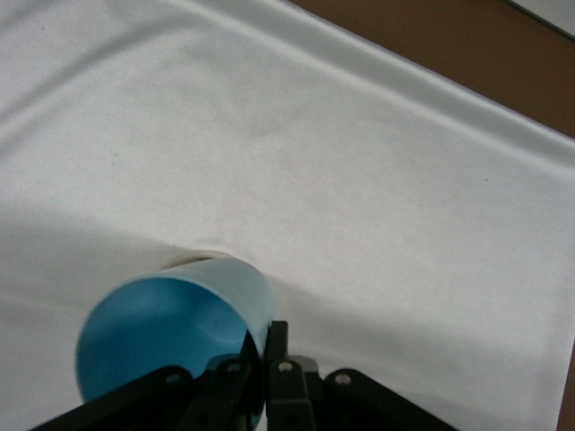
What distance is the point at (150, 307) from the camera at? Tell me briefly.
The scene depth at the point at (150, 307) is 18.7 centimetres.
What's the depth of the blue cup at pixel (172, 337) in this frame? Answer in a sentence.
The distance from the camera to the blue cup at pixel (172, 337) is 19.6 centimetres.
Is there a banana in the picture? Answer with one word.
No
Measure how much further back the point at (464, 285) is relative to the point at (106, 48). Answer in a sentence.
The point at (464, 285) is farther from the camera than the point at (106, 48) by 6.8 centimetres.
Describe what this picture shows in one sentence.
A black robot gripper holds the rim of a cup with a blue inside, tipped on its side over a white cloth.
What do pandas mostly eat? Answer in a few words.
Bamboo
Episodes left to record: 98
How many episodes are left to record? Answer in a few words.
98 episodes
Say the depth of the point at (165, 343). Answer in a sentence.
The range from the camera to the point at (165, 343) is 19.0 centimetres.
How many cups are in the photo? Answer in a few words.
One cup
